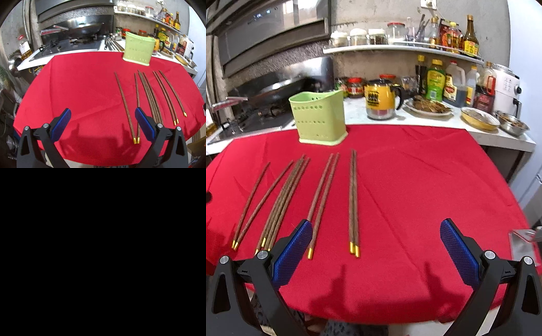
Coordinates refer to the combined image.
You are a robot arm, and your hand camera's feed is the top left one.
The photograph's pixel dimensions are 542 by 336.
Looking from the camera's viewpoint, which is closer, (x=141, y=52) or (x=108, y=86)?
(x=108, y=86)

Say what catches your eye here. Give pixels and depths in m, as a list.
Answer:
- red cloth (80,90): 0.247 m
- chopsticks (147,95): 0.222 m

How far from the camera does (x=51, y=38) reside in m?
0.714

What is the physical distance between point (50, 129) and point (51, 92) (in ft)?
0.742

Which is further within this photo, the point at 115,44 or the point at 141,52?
the point at 115,44

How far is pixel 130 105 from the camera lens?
208mm

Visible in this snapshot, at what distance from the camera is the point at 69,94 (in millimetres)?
237

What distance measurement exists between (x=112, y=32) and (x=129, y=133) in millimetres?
863

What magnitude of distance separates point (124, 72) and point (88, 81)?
146 mm

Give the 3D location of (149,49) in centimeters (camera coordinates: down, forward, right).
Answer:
(-16.6, 28.1, 21.1)

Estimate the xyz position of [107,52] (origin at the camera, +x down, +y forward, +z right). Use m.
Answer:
(-0.192, 0.421, 0.029)

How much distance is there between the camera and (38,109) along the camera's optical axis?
0.634 ft

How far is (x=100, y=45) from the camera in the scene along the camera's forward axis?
1.701ft

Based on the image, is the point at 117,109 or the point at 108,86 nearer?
the point at 117,109

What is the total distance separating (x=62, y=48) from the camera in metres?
0.520

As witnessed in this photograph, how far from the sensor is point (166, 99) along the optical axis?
21.0cm

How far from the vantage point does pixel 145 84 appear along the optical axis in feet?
0.831

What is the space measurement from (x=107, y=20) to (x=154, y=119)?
866 mm
